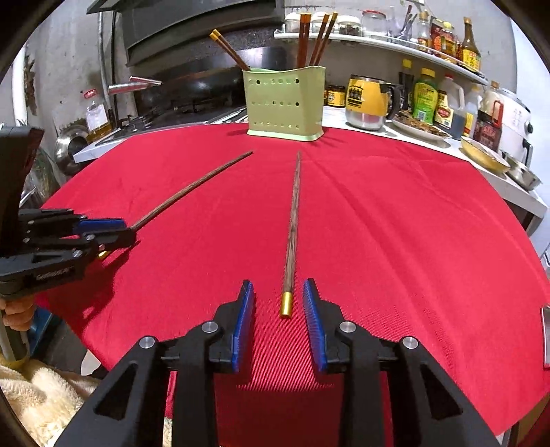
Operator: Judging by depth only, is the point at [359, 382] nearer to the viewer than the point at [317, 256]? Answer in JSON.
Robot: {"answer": true}
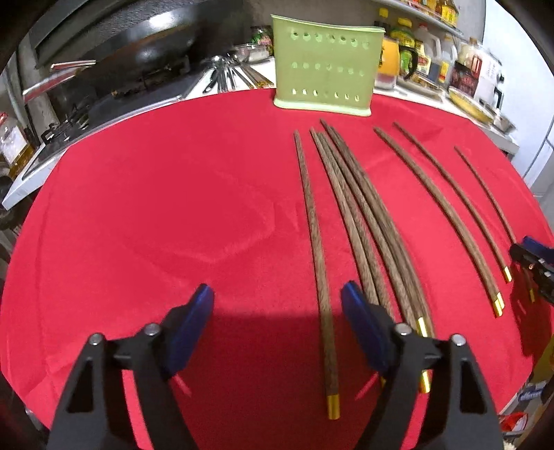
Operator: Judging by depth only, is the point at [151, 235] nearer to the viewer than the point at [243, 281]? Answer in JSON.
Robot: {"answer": false}
